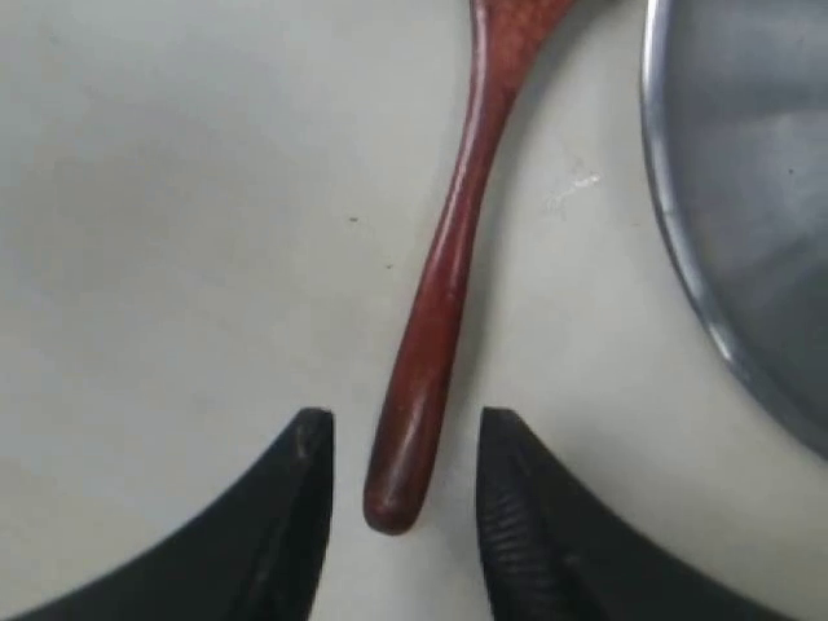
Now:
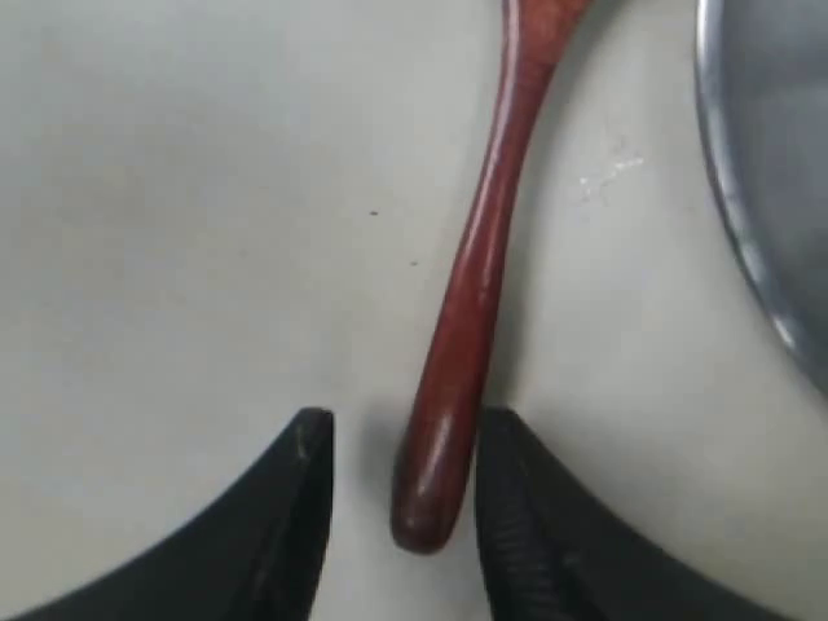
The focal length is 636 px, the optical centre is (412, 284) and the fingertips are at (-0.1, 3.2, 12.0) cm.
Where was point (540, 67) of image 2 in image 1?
[504, 92]
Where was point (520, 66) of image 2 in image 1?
[487, 91]
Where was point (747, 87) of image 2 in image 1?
[687, 116]
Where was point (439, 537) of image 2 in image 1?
[407, 517]
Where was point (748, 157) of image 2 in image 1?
[686, 178]
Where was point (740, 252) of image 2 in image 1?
[678, 264]
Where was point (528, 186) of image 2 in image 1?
[493, 200]
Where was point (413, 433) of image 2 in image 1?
[385, 423]
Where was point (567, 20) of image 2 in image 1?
[529, 49]
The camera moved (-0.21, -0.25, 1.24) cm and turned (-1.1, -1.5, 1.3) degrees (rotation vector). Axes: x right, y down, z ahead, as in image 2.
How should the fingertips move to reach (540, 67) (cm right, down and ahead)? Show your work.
Match in image 1: (504, 92)
Lens distortion: small
With the camera's turn undone = (504, 92) rotated by (1.1, 1.5, -1.3) degrees = (517, 76)
Parallax in x = 517 - 540 = -23 px
Pixels from centre = 517 - 412 = 105 px
Depth = (focal length * move right - pixels from centre * move ahead) / parallax = (636 * (-0.21) - 105 * 1.24) / (-23) = (-133.56 - 130.2) / (-23) = -263.76 / (-23) = 11.5 cm
Right of the camera = (x - centre x) * depth / focal length = (540 - 412) * 11.5 / 636 = 2.3 cm
Down from the camera = (y - centre y) * depth / focal length = (67 - 284) * 11.5 / 636 = -3.9 cm
Offset = (right, down, depth) - fingertips = (2.3, -3.9, 11.5) - (-0.1, 3.2, 12.0) = (2.4, -7.1, -0.5) cm
Would the fingertips close on that exact spot? no
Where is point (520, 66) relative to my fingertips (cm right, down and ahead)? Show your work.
Match in image 1: (487, 91)
Lens distortion: small
With the camera's turn undone = (487, 91) rotated by (1.1, 1.5, -1.3) degrees = (500, 75)
Parallax in x = 500 - 520 = -20 px
Pixels from centre = 500 - 412 = 88 px
Depth = (focal length * move right - pixels from centre * move ahead) / parallax = (636 * (-0.21) - 88 * 1.24) / (-20) = (-133.56 - 109.12) / (-20) = -242.68 / (-20) = 12.1 cm
Right of the camera = (x - centre x) * depth / focal length = (520 - 412) * 12.1 / 636 = 2.1 cm
Down from the camera = (y - centre y) * depth / focal length = (66 - 284) * 12.1 / 636 = -4.1 cm
Offset = (right, down, depth) - fingertips = (2.1, -4.1, 12.1) - (-0.1, 3.2, 12.0) = (2.2, -7.3, 0.1) cm
Would the fingertips close on that exact spot? no
